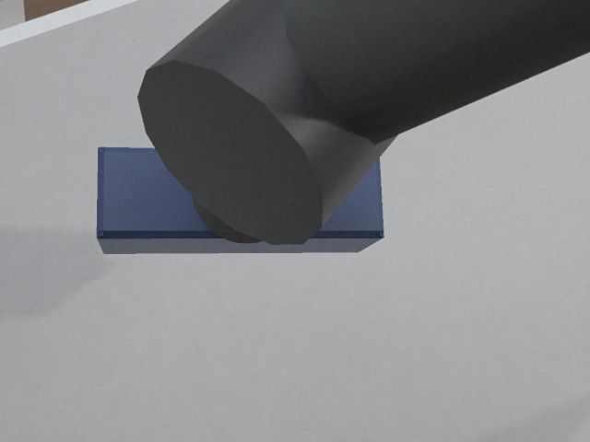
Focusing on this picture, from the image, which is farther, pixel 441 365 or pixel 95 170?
pixel 441 365

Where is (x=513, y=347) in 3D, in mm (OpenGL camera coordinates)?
(222, -129, -769)

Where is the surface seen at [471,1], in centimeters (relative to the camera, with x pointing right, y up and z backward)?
(3.5, 4.3, -14.9)

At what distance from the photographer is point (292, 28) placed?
0.601 feet

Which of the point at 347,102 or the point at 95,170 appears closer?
the point at 347,102

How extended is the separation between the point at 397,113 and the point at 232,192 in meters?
0.05

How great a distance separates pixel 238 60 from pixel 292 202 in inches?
1.54

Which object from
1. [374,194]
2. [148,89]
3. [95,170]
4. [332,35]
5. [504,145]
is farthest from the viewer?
[504,145]

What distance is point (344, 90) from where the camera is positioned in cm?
17.8

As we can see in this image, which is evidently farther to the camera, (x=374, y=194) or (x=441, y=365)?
(x=441, y=365)

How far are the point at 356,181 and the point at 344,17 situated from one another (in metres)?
0.05

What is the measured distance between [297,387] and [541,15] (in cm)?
59.2

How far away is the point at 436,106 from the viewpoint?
176mm

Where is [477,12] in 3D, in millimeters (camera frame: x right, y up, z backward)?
(36, 41, -150)

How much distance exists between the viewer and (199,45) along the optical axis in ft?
0.60

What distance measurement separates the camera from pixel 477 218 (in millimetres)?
626

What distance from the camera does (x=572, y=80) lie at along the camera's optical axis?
0.56m

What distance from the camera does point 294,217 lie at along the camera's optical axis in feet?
0.65

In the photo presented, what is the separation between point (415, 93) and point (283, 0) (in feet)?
0.15

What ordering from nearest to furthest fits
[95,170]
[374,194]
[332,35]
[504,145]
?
[332,35]
[374,194]
[95,170]
[504,145]

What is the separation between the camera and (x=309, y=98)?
0.589 feet

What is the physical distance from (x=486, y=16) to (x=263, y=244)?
22.1cm

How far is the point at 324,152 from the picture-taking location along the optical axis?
0.18 metres
